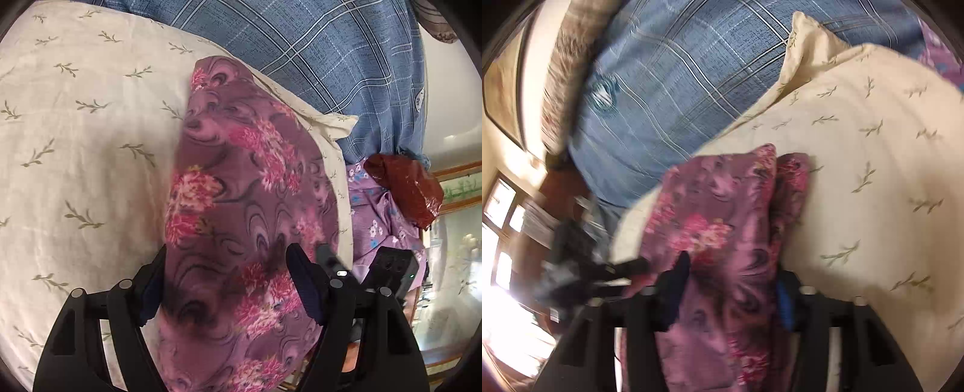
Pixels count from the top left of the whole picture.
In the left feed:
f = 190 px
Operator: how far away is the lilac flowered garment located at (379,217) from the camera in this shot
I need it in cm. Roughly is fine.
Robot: 38 cm.
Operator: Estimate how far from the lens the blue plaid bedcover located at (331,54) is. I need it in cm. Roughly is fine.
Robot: 21 cm.
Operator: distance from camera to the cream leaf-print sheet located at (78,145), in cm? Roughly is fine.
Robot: 8 cm.
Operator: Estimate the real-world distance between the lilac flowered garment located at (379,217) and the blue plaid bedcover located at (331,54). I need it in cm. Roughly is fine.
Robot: 41 cm.
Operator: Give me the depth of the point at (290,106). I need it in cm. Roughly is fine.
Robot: 28 cm.
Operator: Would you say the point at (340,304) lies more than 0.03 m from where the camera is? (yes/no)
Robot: Yes.
